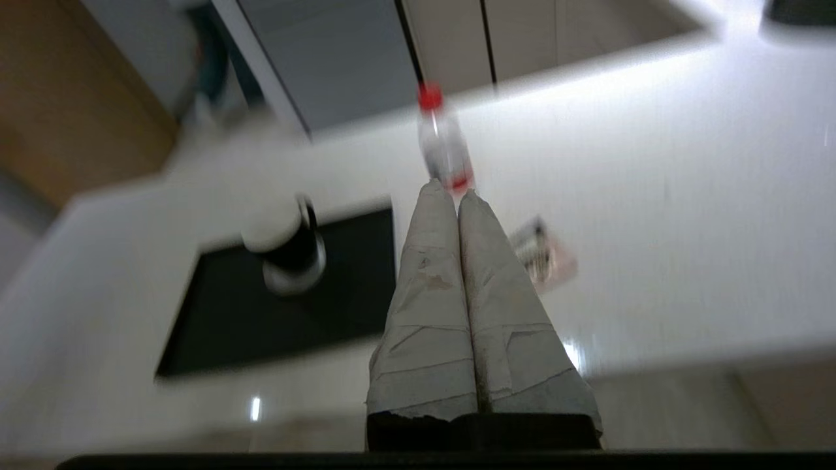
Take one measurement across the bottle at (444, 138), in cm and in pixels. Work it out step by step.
Actual span ≈ 5.7 cm
Edges: (420, 147), (461, 133)
Span in pixels = √((461 − 420)² + (147 − 133)²) = 43 px
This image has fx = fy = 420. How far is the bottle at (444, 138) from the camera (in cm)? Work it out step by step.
Depth = focal length × actual span / span in pixels = 420 × 5.7 / 43 = 55.7 cm
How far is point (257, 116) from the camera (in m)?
2.825
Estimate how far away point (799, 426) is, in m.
0.899
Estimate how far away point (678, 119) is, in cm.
66.4
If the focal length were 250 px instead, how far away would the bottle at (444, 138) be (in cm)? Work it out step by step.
Depth = focal length × actual span / span in pixels = 250 × 5.7 / 43 = 33.1 cm
